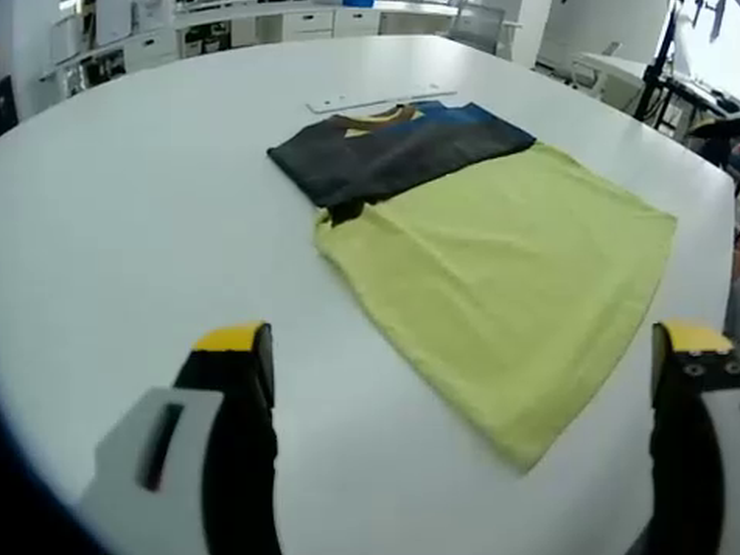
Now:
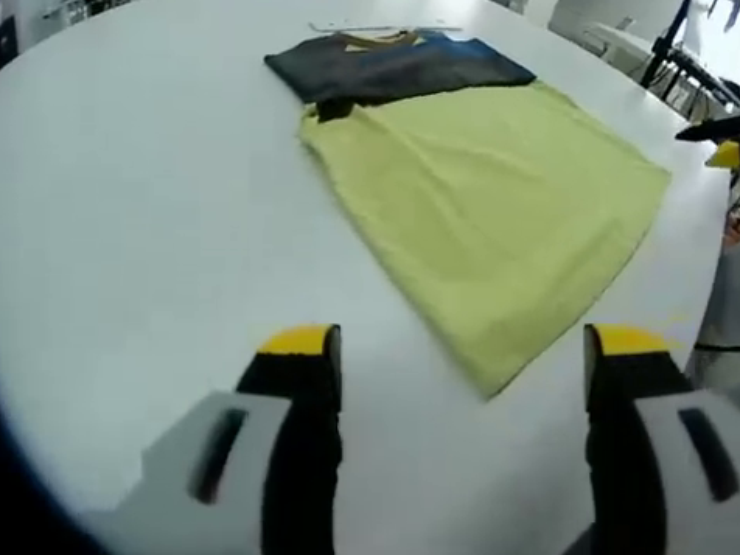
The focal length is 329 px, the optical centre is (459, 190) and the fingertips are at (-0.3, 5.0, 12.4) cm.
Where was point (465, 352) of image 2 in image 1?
[501, 442]
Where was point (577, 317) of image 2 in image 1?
[596, 389]
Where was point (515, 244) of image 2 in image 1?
[534, 330]
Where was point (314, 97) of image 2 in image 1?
[325, 199]
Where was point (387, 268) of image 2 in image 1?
[423, 375]
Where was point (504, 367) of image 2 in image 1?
[536, 445]
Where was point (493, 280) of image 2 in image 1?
[518, 370]
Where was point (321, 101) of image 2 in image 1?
[332, 205]
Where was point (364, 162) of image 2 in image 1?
[380, 266]
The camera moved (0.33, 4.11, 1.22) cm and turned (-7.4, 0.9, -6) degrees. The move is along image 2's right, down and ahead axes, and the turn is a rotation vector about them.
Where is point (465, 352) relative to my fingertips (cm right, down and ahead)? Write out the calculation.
Match in image 1: (501, 442)
Lens distortion: too large to triangulate
Depth: about 15.2 cm
Right of the camera: about 0.3 cm
Down from the camera: about 8.2 cm
Offset = (right, down, depth) - fingertips = (0.3, 8.2, 15.2) - (-0.3, 5.0, 12.4) = (0.6, 3.2, 2.8) cm
Between the fingers? no
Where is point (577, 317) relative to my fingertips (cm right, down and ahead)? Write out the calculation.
Match in image 1: (596, 389)
Lens distortion: too large to triangulate
Depth: about 18.7 cm
Right of the camera: about 7.5 cm
Down from the camera: about 8.1 cm
Offset = (right, down, depth) - fingertips = (7.5, 8.1, 18.7) - (-0.3, 5.0, 12.4) = (7.8, 3.1, 6.3) cm
Between the fingers? no
